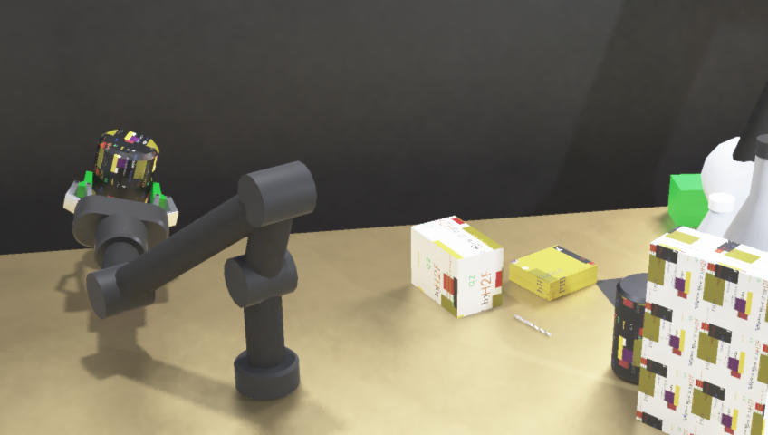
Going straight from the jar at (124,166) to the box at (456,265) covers 0.5m.
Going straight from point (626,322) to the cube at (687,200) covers 0.5m.
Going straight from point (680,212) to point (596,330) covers 0.3m.
